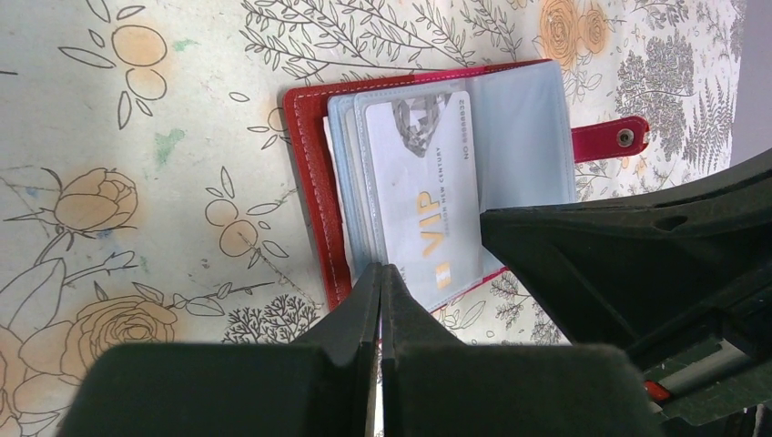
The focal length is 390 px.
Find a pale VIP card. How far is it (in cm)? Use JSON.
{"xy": [419, 127], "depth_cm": 15.2}
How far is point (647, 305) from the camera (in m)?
0.142
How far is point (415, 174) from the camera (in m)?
0.154
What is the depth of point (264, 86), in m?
0.128
